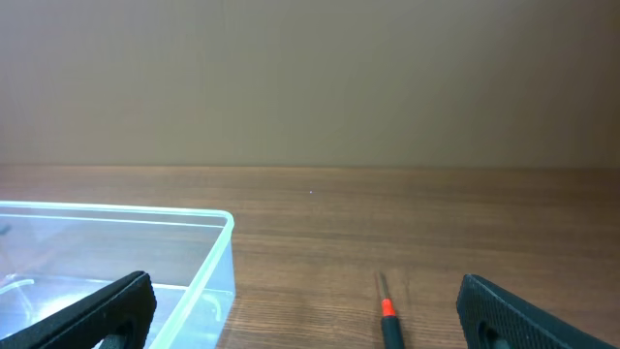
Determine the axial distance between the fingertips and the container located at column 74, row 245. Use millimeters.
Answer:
223 mm
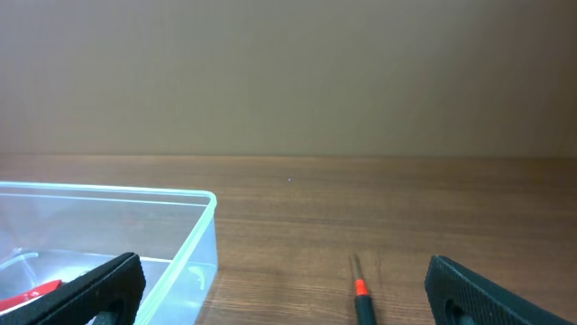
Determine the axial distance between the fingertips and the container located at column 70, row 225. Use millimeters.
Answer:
222 mm
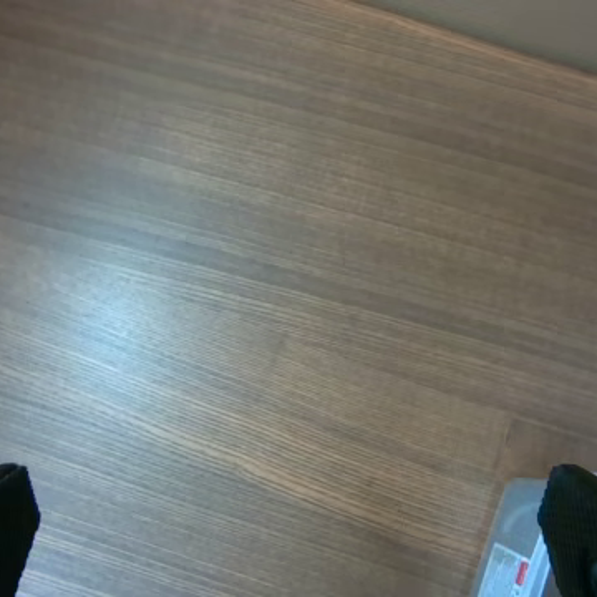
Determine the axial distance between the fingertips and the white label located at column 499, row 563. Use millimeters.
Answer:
163 mm
